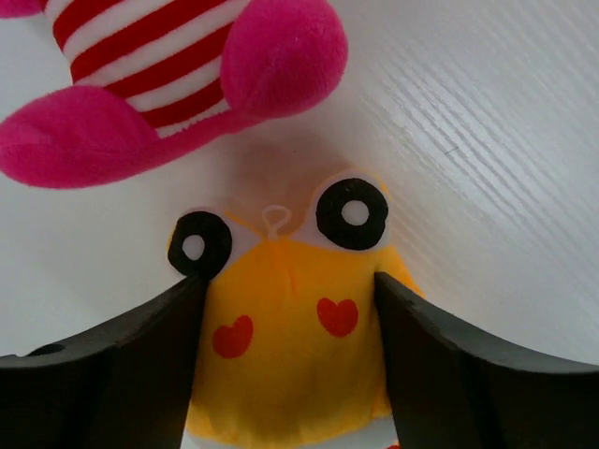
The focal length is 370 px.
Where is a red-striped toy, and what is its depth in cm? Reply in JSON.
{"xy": [173, 75], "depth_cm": 11.3}
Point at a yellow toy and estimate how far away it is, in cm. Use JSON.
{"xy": [290, 374], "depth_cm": 11.8}
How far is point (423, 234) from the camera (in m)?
0.173
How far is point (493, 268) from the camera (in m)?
0.172
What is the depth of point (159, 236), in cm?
19.4
